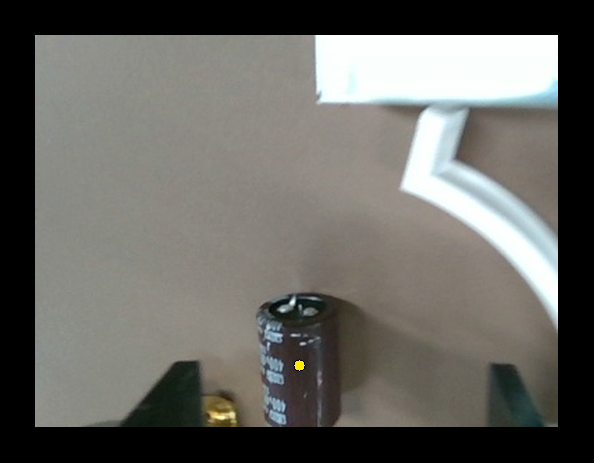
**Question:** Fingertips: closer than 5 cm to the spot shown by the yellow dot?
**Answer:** Yes.

